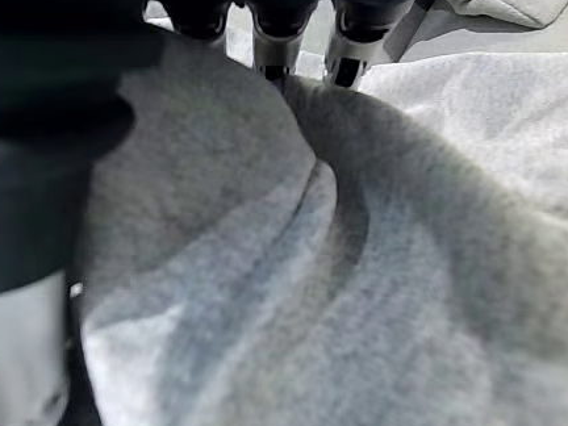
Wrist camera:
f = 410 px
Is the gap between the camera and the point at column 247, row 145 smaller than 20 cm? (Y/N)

Y

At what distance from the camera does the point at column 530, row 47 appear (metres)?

0.305 m

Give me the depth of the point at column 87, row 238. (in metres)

0.067 m

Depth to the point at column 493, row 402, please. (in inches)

3.1 in

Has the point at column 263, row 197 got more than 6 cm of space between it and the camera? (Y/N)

Y

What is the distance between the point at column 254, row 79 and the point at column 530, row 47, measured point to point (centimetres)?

28.5 cm

